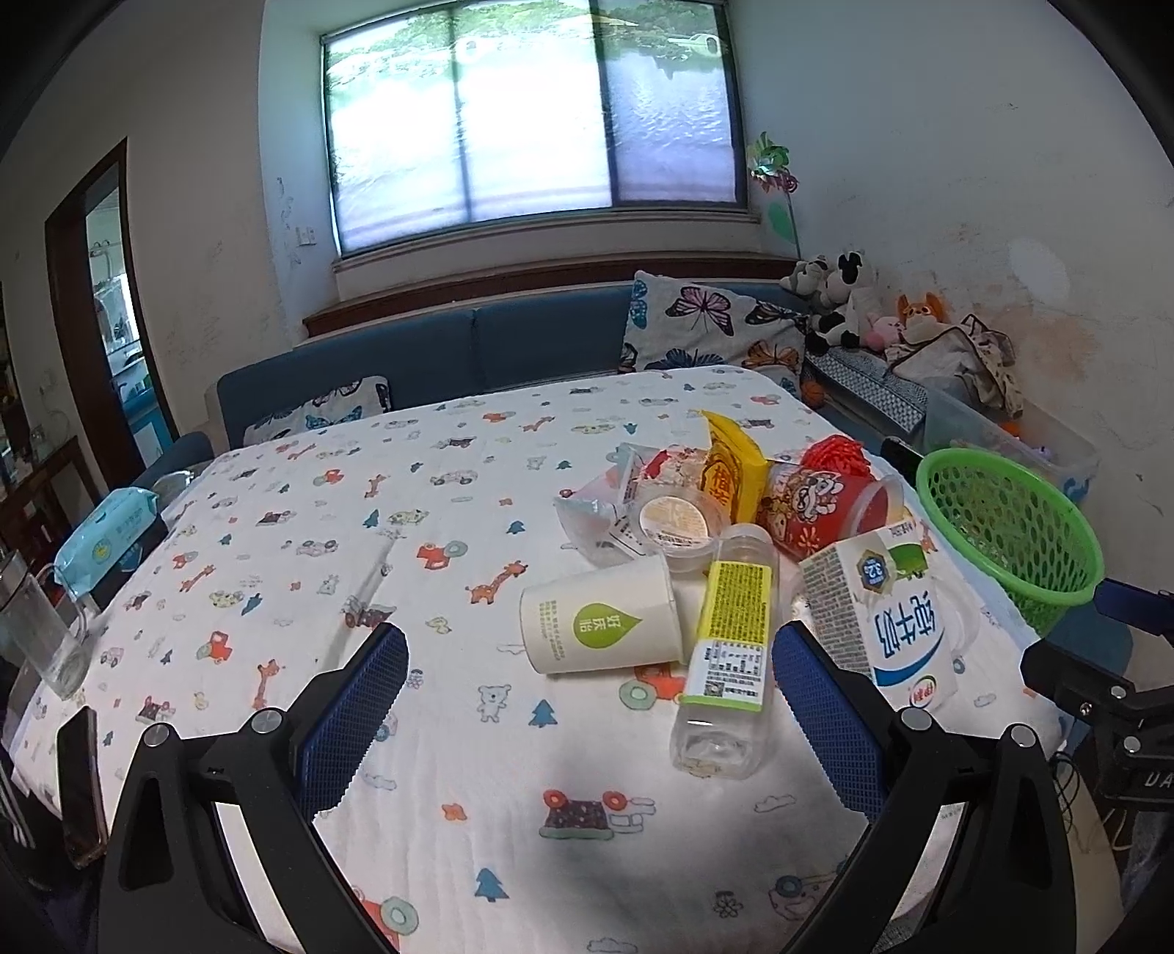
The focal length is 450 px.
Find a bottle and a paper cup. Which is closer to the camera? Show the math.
Bottle: pixel (723, 713), depth: about 17.4 cm
Paper cup: pixel (613, 617), depth: about 22.4 cm
Comparison: 17.4 < 22.4
Answer: bottle
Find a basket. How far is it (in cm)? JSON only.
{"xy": [972, 492], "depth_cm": 42.7}
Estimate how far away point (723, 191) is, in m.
1.81
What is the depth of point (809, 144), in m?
1.20
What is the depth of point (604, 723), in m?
0.23
